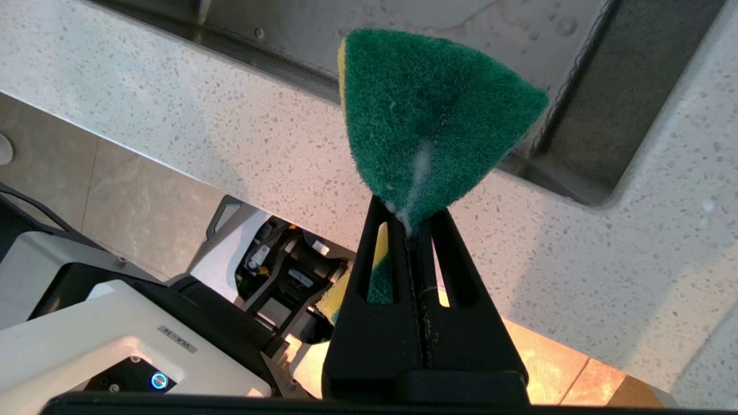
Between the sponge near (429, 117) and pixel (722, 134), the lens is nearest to the sponge near (429, 117).
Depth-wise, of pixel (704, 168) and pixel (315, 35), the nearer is pixel (704, 168).
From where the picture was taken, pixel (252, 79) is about 282 millimeters away.
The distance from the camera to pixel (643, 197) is 252 millimeters.
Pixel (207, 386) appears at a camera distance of 321 millimeters.
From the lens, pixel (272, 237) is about 1039 millimeters away.
